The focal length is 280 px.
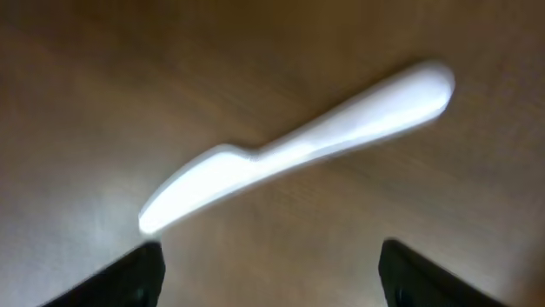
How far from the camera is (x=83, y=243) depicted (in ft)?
0.605

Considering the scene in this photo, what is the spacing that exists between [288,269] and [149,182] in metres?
0.095

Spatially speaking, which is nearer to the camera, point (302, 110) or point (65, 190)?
point (302, 110)

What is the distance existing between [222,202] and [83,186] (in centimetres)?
9.2

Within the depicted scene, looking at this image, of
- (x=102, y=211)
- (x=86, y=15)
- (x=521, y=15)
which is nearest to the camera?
(x=521, y=15)

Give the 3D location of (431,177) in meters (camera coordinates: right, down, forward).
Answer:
(0.077, 0.012, 0.135)

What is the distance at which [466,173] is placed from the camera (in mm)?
132

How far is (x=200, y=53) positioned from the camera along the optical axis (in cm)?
14.6

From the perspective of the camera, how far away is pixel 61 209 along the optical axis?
183 mm

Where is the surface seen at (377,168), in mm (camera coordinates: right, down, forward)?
(52, 7, 139)

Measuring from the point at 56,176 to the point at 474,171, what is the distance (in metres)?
0.237

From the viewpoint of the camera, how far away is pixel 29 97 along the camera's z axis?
172mm

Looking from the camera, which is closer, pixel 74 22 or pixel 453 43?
pixel 453 43

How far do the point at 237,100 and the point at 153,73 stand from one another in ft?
0.163

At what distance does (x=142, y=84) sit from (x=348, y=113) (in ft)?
0.365

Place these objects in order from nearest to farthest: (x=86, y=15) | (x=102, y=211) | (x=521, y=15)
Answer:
(x=521, y=15)
(x=86, y=15)
(x=102, y=211)

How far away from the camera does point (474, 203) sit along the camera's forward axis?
13.3 centimetres

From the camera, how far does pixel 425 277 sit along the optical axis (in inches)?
2.66

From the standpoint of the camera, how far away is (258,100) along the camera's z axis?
145 mm

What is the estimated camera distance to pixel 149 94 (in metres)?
0.156

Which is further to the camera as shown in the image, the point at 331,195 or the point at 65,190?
the point at 65,190

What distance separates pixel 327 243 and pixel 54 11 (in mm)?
199

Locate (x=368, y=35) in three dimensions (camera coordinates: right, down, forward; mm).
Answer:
(44, -54, 129)
